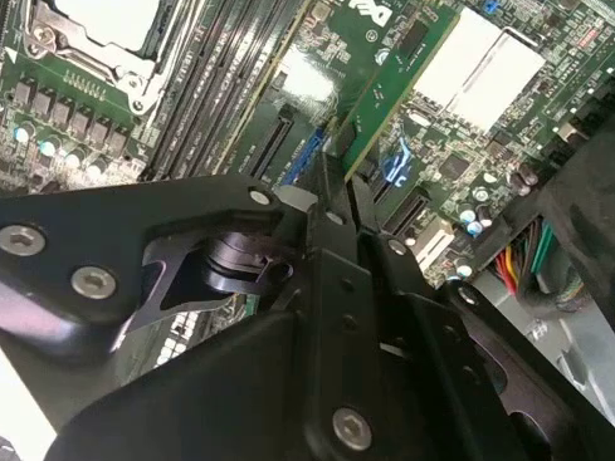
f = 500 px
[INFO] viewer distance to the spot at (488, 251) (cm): 25.8
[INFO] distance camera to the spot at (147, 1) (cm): 21.5
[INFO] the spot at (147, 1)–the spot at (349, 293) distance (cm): 18.3
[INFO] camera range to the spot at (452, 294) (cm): 12.2
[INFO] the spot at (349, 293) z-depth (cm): 9.5
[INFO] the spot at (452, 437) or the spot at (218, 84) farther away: spot at (218, 84)
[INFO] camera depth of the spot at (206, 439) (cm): 6.3
